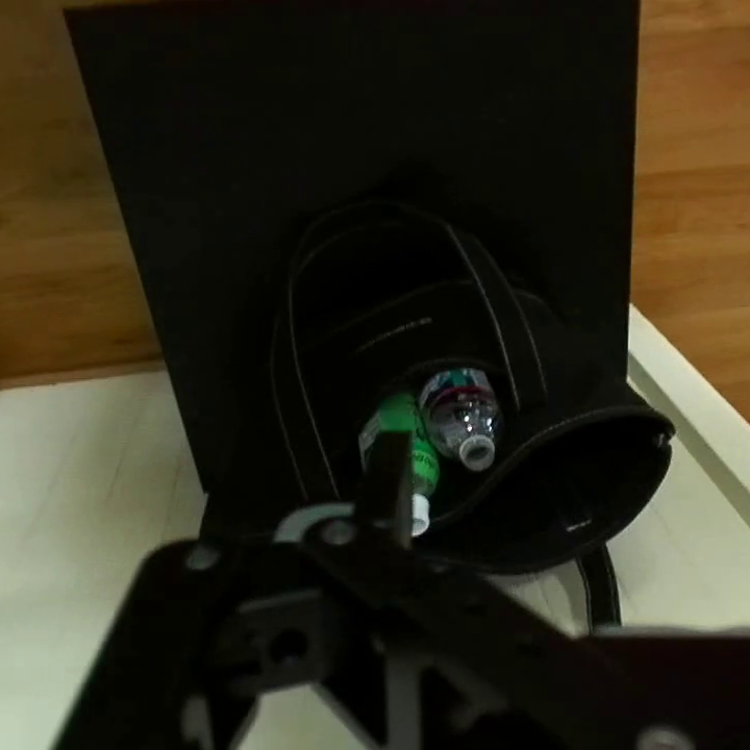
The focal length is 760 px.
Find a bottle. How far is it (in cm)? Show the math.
Position in the image: (457, 399)
Edges: (428, 432), (500, 409)
Span in pixels = √((500 - 428)² + (432 - 409)²) = 76 px
Real span ≈ 6.7 cm
Depth = focal length · real span / span in pixels = 760 · 6.7 / 76 = 67.0 cm
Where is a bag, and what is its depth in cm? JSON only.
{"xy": [402, 305], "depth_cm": 81.6}
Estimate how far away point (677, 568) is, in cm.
82.8
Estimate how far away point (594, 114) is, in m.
0.809
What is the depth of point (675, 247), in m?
1.411
